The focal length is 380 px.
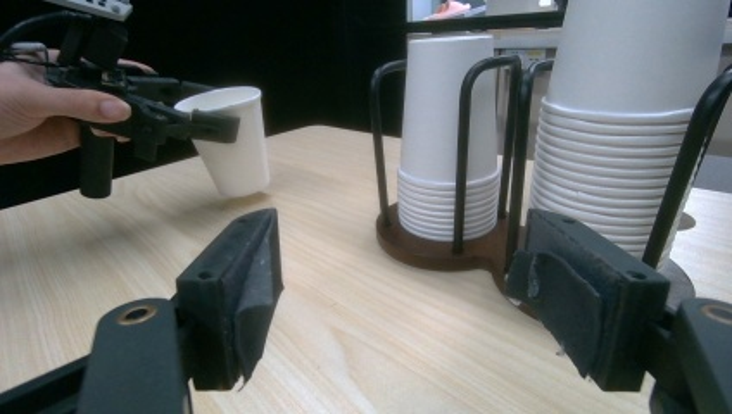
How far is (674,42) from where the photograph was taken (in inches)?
6.02

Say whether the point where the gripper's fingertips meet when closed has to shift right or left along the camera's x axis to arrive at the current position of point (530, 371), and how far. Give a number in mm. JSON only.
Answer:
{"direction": "right", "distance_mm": 70}

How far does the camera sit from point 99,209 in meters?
0.404

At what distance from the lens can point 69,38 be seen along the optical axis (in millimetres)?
266

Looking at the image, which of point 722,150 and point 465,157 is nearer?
point 465,157

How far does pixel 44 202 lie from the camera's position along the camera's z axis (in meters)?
0.437

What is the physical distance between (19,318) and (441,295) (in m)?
0.276

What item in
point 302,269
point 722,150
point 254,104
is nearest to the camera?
point 302,269

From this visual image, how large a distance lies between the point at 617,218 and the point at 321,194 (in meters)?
0.271

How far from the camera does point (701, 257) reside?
0.254 metres

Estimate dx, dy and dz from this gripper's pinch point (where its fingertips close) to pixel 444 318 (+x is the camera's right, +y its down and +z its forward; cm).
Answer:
(3.7, 5.7, 10.3)

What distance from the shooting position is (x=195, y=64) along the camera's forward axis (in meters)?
1.301

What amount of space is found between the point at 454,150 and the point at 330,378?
0.500ft

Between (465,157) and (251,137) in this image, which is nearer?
(465,157)

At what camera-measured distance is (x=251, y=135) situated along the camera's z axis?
347 mm

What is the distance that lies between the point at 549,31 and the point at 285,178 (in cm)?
139.2

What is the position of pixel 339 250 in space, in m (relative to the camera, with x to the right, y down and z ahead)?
(-0.020, 0.034, 0.290)

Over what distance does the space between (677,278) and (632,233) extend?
68 millimetres

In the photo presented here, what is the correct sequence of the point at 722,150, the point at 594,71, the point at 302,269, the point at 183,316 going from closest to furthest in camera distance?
the point at 183,316, the point at 594,71, the point at 302,269, the point at 722,150

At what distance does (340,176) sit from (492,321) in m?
0.268

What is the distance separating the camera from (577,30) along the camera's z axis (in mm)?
174

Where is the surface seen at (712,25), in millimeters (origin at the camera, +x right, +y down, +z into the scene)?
(142, -75, 154)

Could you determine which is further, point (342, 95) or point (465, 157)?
point (342, 95)

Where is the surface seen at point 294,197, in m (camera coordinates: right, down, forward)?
(-0.074, -0.010, 0.392)

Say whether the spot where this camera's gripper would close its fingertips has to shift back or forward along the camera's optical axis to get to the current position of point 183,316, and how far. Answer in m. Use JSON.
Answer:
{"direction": "back", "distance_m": 0.045}

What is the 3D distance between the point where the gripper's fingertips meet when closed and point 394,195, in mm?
264

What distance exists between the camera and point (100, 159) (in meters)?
0.323
